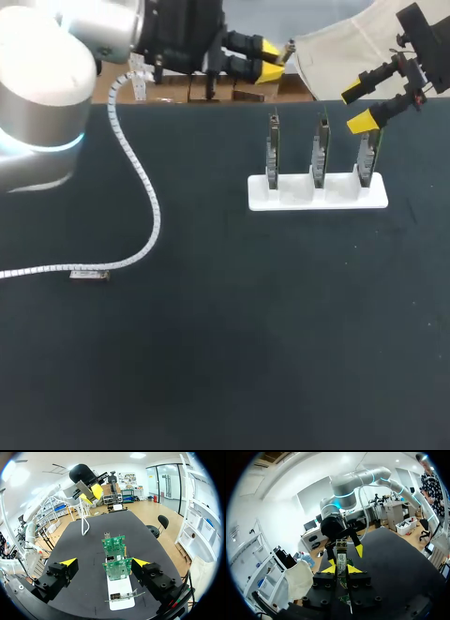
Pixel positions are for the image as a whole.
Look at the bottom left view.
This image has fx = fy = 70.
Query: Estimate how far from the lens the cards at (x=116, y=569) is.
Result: 0.160 m
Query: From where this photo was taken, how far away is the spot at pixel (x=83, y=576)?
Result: 0.259 m
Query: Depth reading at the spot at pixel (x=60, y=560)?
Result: 0.340 m
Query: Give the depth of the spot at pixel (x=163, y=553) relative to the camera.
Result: 0.265 m
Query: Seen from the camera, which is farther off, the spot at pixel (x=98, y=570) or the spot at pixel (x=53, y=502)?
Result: the spot at pixel (x=53, y=502)
